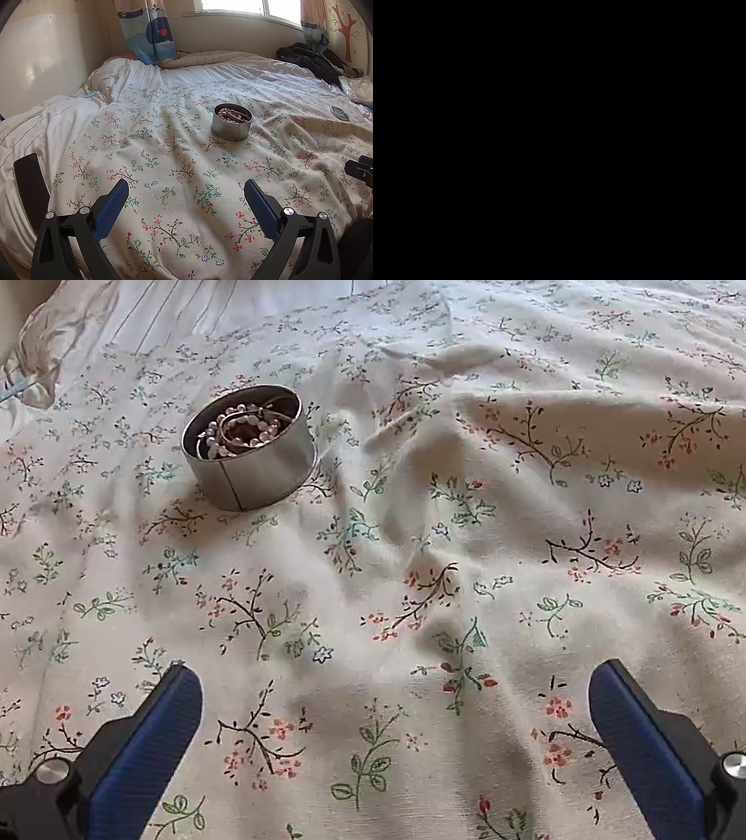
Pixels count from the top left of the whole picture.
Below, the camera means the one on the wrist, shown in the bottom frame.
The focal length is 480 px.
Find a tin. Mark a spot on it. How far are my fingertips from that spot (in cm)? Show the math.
Where the fingertips would meet: at (399, 669), depth ≈ 12.9 cm
Tin: at (249, 467), depth ≈ 32.6 cm
Forward = object depth - fingertip depth = 32.6 - 12.9 = 19.7 cm
Right of the fingertips ≈ -10.4 cm
Down from the fingertips ≈ -8.6 cm
Straight-line distance = sqrt(forward^2 + right^2 + down^2) = sqrt(19.7^2 + (-10.4)^2 + (-8.6)^2) = 23.9 cm
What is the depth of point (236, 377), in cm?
49.3
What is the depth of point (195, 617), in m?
0.27
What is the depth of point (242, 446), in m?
0.34
